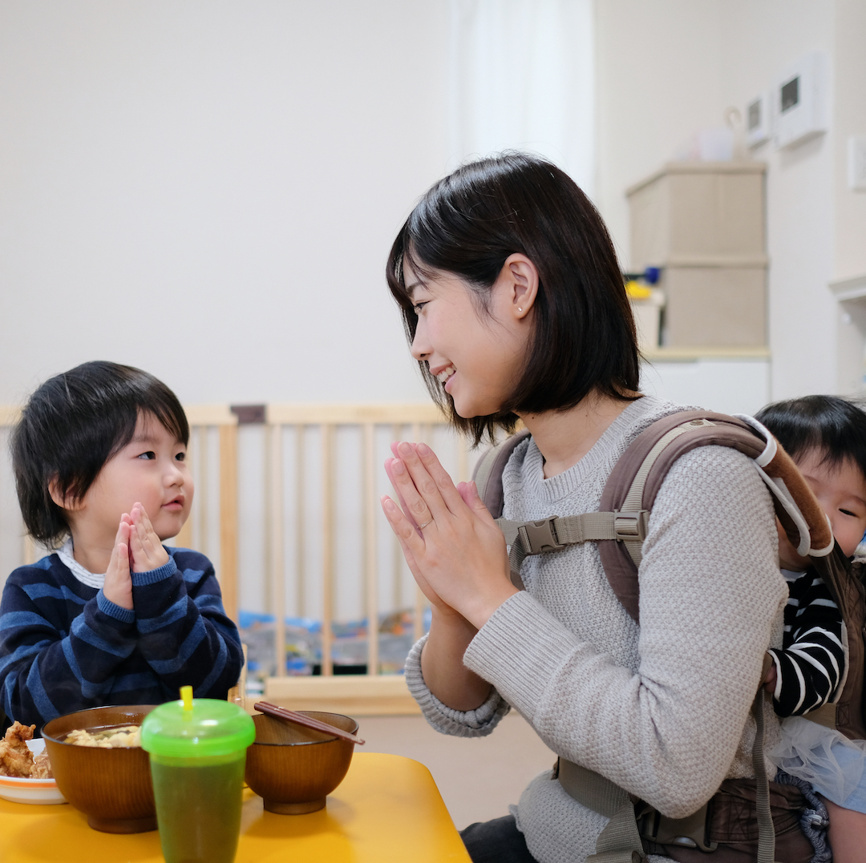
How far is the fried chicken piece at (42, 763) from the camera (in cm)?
74.0
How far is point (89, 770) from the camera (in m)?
0.635
